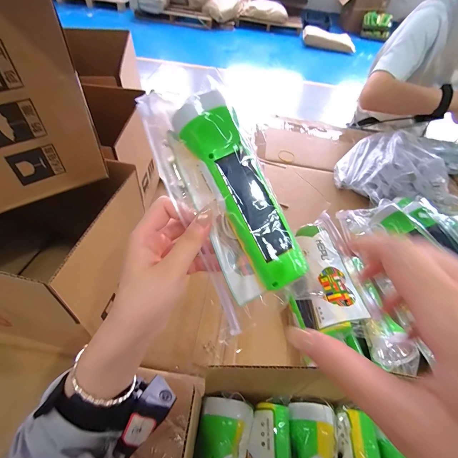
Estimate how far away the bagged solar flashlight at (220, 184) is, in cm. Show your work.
Endpoints: (137, 99), (240, 331)
Real size ≈ 22.0 cm
Apparent size = √((240 − 137)² + (331 − 99)²) = 254 px
Focal length ≈ 270 px
Depth = focal length × real size ÷ apparent size = 270 × 22.0 ÷ 254 = 23.4 cm
